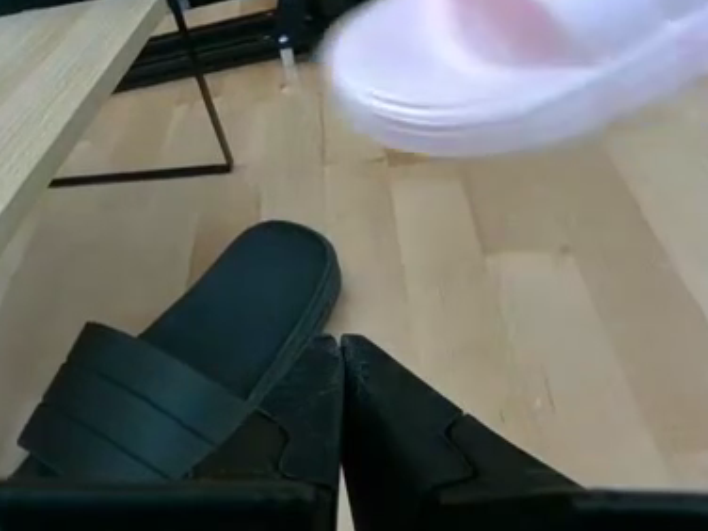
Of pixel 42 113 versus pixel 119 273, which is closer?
pixel 42 113

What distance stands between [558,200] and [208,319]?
229 millimetres

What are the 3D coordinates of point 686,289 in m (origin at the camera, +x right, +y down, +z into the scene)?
(0.172, 0.012, 0.338)

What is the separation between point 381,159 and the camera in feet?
1.505

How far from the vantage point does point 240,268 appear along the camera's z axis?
14.02 inches

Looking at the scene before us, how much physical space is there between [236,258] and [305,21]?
1.048ft

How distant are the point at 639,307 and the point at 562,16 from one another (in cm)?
21.2

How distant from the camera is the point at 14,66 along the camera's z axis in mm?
325

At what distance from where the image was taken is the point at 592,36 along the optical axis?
168 mm

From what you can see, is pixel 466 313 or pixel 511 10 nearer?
pixel 511 10

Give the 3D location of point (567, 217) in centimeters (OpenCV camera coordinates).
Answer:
(12.8, -2.9, 38.6)

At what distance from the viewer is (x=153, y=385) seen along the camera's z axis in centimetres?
26.9

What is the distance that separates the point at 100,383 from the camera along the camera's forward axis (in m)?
0.273

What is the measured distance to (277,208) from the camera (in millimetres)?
440

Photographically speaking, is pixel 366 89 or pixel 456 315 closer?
pixel 366 89

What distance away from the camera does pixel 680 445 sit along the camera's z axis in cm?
28.1

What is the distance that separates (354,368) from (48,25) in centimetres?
36.8

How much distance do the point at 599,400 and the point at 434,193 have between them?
6.97 inches

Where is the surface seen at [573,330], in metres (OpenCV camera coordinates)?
(0.112, 0.034, 0.331)

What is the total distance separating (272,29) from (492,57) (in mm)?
477

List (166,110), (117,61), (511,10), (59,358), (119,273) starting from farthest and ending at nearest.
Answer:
(166,110) > (119,273) > (59,358) > (117,61) > (511,10)

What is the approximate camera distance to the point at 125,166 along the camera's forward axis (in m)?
0.513

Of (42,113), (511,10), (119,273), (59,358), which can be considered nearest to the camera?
(511,10)
